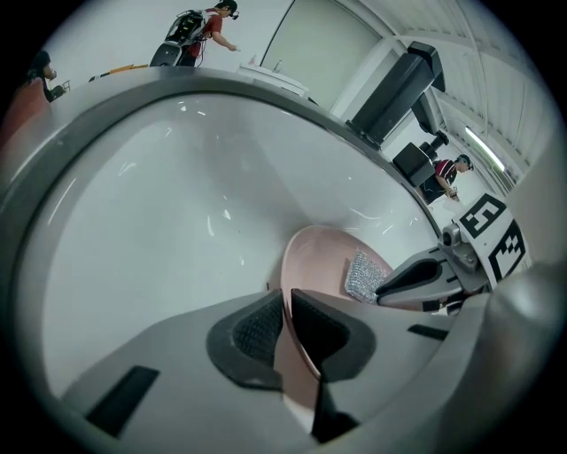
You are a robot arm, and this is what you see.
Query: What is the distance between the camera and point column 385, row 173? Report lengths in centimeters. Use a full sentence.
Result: Point column 385, row 173 has a depth from the camera of 17.1 centimeters.
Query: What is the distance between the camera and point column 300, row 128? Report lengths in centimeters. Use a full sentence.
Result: Point column 300, row 128 has a depth from the camera of 11.2 centimeters.
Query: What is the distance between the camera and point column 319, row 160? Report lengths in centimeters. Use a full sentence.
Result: Point column 319, row 160 has a depth from the camera of 13.9 centimeters.
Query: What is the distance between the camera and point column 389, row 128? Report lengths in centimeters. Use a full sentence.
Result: Point column 389, row 128 has a depth from the camera of 13.4 centimeters.
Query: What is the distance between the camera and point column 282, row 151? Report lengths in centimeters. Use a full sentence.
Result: Point column 282, row 151 has a depth from the camera of 12.1 centimeters.
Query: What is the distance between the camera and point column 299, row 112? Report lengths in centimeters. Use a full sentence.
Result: Point column 299, row 112 has a depth from the camera of 10.2 centimeters.
